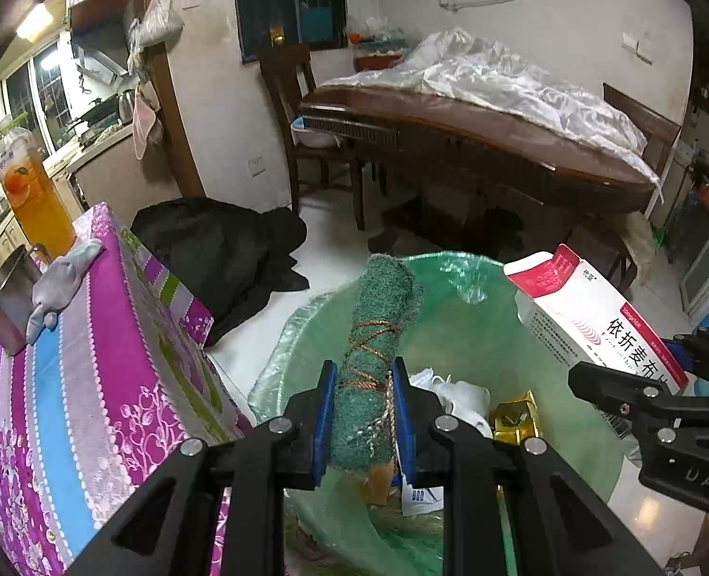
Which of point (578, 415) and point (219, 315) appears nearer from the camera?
point (578, 415)

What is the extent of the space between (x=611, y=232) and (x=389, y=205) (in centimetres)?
113.9

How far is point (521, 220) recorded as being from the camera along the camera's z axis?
1165 mm

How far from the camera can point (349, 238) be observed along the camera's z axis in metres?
1.413

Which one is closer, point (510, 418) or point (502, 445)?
point (502, 445)

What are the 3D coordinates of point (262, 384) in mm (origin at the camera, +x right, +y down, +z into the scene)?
(-64, 66, 188)

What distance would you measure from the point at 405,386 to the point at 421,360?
0.691ft

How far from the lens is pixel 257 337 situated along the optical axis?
3.519 feet

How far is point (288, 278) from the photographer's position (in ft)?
4.054

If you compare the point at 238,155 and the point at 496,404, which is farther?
the point at 238,155

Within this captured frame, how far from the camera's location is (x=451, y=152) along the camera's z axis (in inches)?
17.84

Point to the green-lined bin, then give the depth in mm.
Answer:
(462, 290), 236 mm

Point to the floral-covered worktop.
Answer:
(99, 347)

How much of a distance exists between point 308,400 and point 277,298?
115.1 cm

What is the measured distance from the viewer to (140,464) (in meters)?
0.127

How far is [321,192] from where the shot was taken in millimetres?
1720

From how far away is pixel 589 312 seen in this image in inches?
4.76

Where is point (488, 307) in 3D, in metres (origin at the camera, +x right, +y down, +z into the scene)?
(0.119, 0.016, 0.240)

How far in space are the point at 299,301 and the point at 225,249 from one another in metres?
0.381
